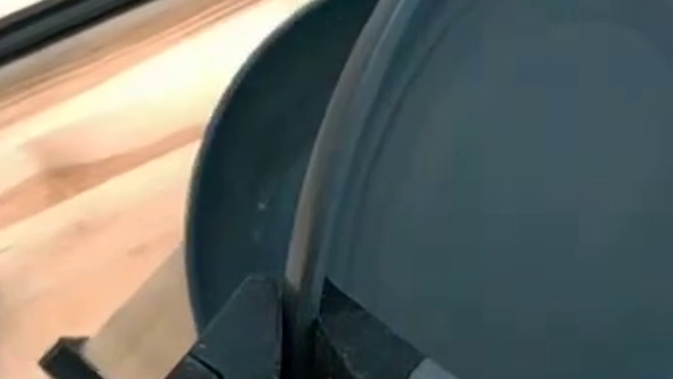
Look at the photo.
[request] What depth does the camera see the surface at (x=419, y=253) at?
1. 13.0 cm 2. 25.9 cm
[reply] 1.
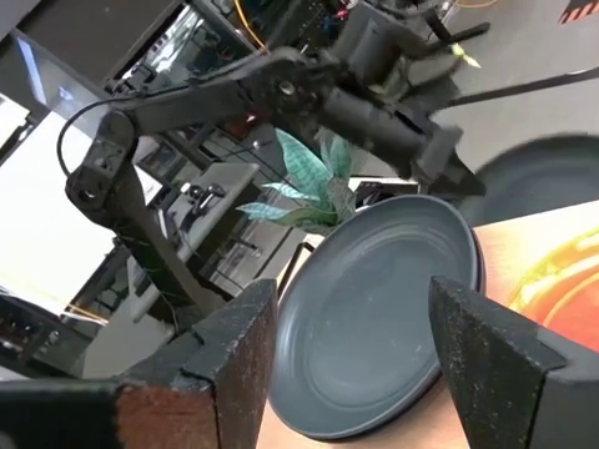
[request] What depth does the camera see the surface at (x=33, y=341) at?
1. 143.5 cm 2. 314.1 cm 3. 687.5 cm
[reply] 2.
